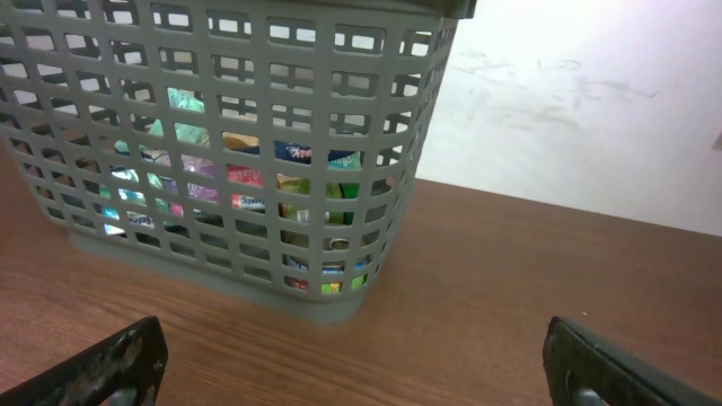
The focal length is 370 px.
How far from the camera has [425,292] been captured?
14.77 inches

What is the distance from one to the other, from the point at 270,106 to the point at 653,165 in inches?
22.46

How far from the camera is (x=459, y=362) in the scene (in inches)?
11.94

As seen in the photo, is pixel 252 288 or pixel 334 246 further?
pixel 252 288

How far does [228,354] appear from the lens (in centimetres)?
29.1

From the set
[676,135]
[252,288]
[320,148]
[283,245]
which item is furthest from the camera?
[676,135]

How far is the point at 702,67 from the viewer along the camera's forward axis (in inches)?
18.10

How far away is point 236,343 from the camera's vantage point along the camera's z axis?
301 millimetres

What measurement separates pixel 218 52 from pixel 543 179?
52.7cm

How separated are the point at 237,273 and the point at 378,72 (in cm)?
20.9

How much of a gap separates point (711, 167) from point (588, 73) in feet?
0.723

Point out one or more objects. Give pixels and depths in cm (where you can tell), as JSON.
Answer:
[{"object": "container", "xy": [227, 135]}, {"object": "white wall", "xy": [587, 103], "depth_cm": 50.9}]

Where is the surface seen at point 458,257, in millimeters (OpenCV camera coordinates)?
(120, 66, 434)

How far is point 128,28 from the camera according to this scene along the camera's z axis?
0.209 m

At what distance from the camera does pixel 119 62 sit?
226 mm

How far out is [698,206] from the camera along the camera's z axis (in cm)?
53.4

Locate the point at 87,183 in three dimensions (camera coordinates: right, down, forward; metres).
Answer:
(-0.244, -0.017, 0.327)

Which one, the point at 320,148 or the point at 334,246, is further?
the point at 334,246
